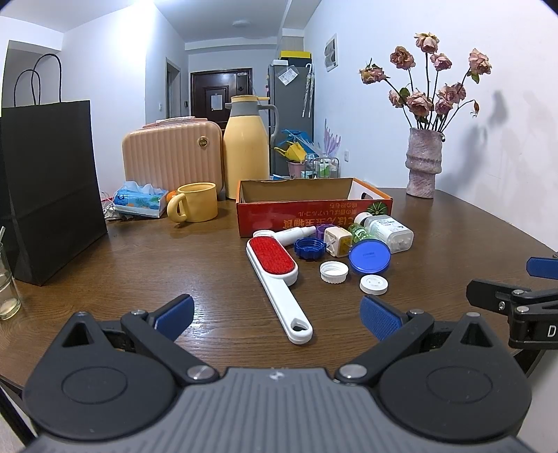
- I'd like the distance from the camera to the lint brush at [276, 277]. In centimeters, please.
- Depth: 34 cm.
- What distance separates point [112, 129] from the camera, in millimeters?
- Roughly 2380 mm from the viewpoint.
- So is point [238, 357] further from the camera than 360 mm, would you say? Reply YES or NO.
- NO
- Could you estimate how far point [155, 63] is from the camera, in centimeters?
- The camera is 245 cm from point [155, 63].
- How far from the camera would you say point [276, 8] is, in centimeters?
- I'd say 257 cm.
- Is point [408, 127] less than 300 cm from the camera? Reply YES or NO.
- YES
